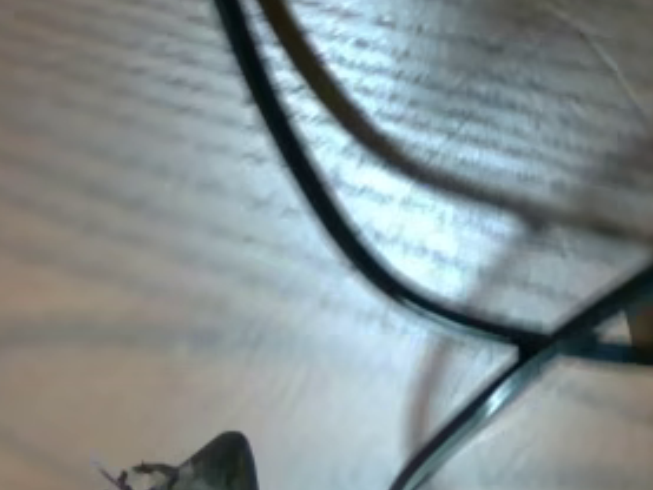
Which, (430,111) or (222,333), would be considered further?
(222,333)

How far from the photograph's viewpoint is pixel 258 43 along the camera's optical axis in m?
0.122

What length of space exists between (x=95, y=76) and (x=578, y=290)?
9.0 cm

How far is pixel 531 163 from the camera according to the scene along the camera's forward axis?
0.118 metres

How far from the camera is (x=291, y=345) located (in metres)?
0.157

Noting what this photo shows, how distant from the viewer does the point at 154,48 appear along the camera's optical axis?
128mm

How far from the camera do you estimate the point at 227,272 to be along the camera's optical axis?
0.151 meters

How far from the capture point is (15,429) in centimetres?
20.2

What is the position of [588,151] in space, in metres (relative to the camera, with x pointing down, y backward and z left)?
(-0.015, -0.114, -0.041)

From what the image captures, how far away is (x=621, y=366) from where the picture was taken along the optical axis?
13.5 cm

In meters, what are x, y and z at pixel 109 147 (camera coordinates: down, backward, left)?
(-0.017, -0.143, 0.037)

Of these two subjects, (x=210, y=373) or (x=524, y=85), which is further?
(x=210, y=373)

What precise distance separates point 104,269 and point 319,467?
6.4 cm

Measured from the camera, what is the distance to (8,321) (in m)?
0.179

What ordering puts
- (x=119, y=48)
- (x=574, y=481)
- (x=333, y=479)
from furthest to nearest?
(x=333, y=479) > (x=574, y=481) > (x=119, y=48)

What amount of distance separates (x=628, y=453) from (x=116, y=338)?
10.9 centimetres

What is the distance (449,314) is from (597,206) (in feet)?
0.117

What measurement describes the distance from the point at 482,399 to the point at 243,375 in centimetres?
5.0

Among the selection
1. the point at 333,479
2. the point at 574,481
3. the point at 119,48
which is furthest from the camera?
the point at 333,479

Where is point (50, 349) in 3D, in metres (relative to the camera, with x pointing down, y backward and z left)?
(0.023, -0.180, 0.059)

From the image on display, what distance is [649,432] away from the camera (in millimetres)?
142

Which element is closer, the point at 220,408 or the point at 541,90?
the point at 541,90

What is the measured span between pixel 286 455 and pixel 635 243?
0.095 metres
